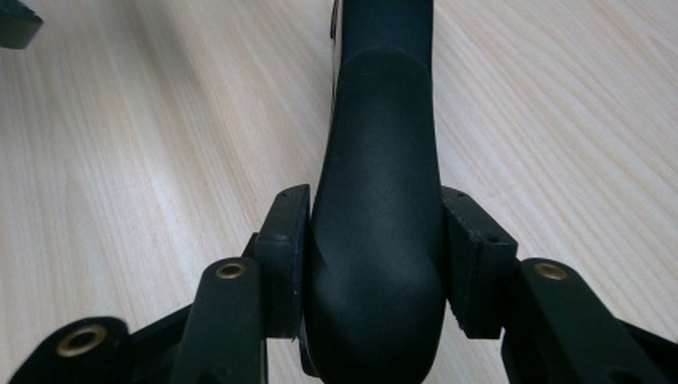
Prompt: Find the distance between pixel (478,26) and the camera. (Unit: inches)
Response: 9.0

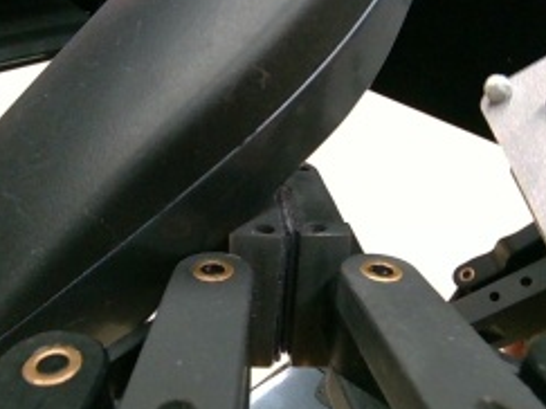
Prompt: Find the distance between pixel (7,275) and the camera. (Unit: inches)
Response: 3.0

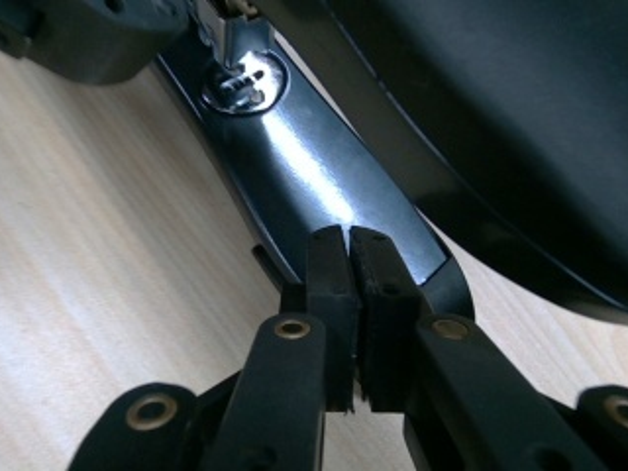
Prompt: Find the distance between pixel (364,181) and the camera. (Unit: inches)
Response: 5.3

